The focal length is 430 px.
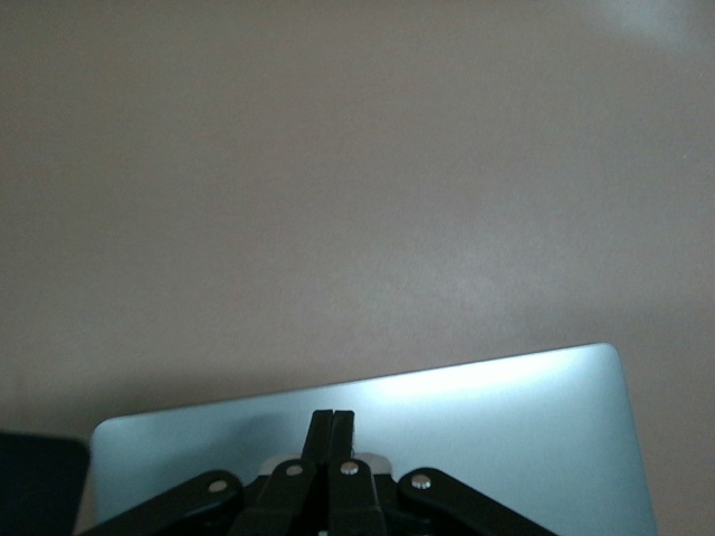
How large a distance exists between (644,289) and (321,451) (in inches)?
9.94

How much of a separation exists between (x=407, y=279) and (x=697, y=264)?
7.87 inches

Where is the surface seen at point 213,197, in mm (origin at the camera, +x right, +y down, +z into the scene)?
(-88, -45, 259)

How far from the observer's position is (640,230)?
288 millimetres

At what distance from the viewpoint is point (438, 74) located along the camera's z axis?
0.946 ft

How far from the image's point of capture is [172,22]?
273mm

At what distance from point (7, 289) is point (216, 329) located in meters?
0.116

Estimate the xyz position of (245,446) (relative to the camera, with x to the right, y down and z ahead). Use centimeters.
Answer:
(-6.3, 9.4, 23.3)

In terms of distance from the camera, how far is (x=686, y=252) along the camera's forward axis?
0.289 metres

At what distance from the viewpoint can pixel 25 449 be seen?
0.228 metres

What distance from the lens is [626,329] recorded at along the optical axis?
27.6 cm

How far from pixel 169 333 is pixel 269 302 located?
0.192ft

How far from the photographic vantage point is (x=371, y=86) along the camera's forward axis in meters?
0.282

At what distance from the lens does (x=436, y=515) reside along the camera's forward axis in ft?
0.322

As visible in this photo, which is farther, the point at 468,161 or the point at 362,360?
the point at 468,161
